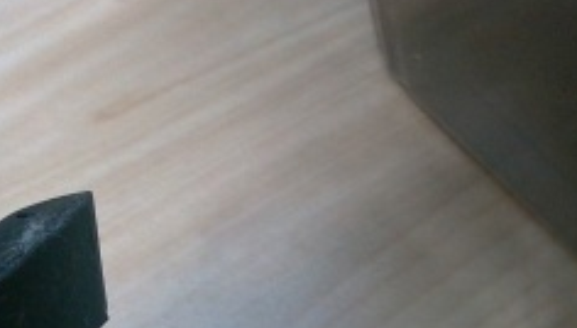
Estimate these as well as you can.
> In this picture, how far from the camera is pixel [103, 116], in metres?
0.194 metres
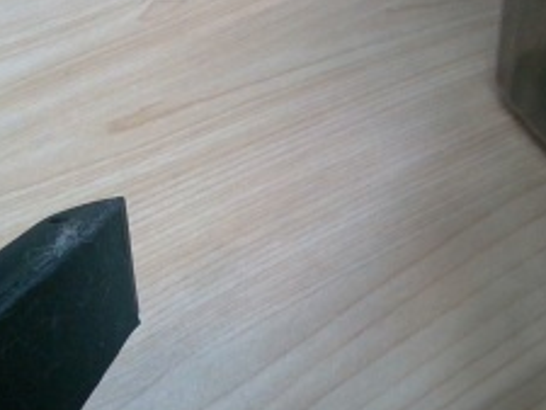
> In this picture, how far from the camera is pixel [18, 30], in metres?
0.236 metres
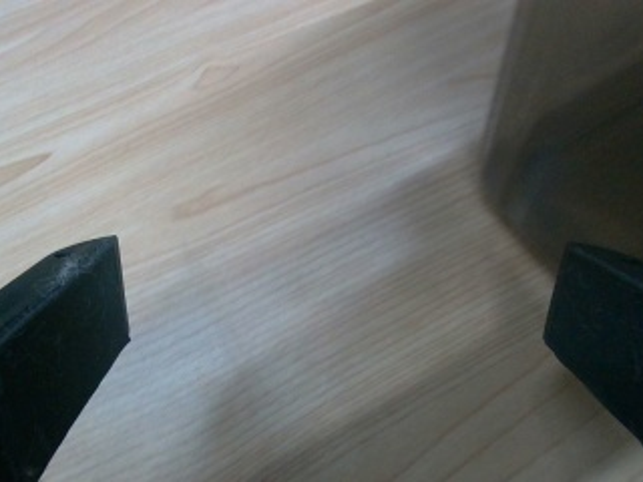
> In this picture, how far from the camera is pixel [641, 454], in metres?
0.112 metres
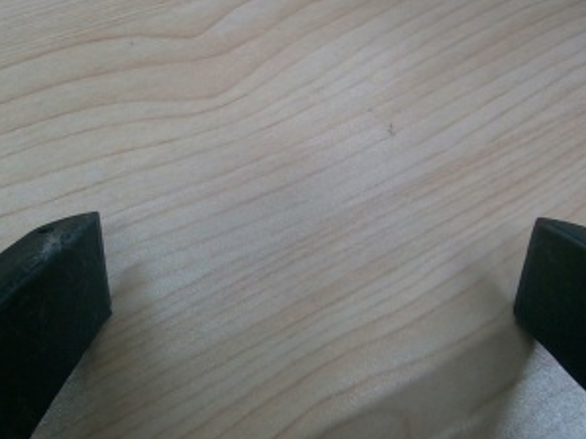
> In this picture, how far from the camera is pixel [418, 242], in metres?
0.106 metres
